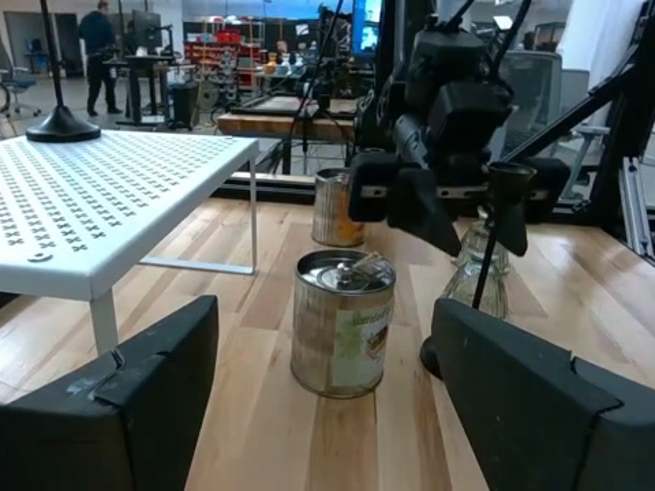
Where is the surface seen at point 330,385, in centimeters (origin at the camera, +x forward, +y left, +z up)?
(32.8, -0.2, -10.4)

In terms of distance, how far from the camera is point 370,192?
1.266 feet

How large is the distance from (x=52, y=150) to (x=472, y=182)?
0.373 m

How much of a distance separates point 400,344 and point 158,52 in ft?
12.842

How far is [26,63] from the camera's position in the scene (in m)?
3.698

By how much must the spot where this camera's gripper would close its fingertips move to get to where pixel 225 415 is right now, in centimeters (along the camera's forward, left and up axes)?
(19.4, 7.2, -9.9)

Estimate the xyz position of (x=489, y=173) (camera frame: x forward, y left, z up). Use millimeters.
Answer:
(375, -132, 59)

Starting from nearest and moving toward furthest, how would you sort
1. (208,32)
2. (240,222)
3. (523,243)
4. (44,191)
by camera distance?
(44,191), (523,243), (240,222), (208,32)

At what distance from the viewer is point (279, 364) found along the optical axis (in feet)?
1.184

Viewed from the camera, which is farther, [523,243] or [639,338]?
[639,338]

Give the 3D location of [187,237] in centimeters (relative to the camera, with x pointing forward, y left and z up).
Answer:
(59.0, 19.2, 1.0)

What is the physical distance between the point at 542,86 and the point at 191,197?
1723mm

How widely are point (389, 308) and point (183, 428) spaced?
0.254 m

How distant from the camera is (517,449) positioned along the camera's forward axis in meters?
0.078

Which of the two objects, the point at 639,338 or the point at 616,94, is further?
the point at 616,94

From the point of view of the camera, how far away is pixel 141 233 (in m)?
0.217

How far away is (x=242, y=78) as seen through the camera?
3.552 m

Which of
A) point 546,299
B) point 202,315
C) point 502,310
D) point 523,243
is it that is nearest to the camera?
point 202,315

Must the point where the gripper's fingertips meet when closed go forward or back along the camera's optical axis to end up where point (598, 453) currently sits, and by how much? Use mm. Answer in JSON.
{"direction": "back", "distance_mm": 49}

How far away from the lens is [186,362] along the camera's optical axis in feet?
0.260

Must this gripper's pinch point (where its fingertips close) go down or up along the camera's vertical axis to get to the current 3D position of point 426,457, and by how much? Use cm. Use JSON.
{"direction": "down", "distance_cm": 11.8}

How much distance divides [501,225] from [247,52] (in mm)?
3584

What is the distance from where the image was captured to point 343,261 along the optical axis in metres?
0.348

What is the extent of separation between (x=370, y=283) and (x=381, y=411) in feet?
0.312

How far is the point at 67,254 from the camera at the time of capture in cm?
19.3

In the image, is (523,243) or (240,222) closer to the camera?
(523,243)

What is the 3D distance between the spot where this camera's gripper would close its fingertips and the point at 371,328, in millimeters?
210
